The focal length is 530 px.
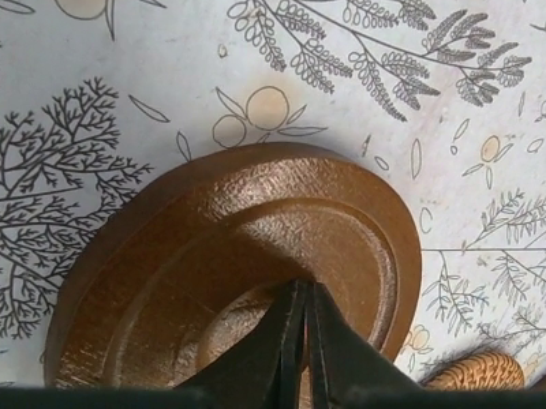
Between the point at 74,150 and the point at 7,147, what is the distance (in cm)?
1.2

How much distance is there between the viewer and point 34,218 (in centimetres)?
11.1

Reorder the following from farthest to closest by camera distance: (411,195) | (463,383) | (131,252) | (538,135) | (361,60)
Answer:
(463,383) → (538,135) → (411,195) → (361,60) → (131,252)

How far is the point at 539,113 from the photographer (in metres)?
0.18

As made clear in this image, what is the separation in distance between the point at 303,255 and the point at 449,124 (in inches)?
2.51

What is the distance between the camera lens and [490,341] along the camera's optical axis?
228 millimetres

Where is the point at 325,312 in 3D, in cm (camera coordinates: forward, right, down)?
(11.3, 1.1, 2.3)

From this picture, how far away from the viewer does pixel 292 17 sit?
12.1 centimetres

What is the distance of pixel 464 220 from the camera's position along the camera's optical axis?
183 millimetres

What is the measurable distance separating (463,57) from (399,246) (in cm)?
5.8

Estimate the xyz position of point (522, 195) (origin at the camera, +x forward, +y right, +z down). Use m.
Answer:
(0.196, 0.095, -0.003)

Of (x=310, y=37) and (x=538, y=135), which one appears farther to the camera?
(x=538, y=135)

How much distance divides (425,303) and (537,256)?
66mm

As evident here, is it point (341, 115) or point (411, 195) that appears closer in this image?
point (341, 115)

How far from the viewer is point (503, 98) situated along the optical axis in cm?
16.8

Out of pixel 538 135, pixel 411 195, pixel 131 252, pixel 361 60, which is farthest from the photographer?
pixel 538 135

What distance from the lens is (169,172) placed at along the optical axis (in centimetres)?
12.0

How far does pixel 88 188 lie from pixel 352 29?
0.236 ft

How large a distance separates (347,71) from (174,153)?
0.159 ft

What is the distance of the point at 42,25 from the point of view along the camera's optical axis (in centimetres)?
9.8

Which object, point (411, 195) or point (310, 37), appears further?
point (411, 195)

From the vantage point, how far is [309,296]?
5.09 inches

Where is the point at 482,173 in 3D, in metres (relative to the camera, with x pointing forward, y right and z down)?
(0.178, 0.072, -0.011)
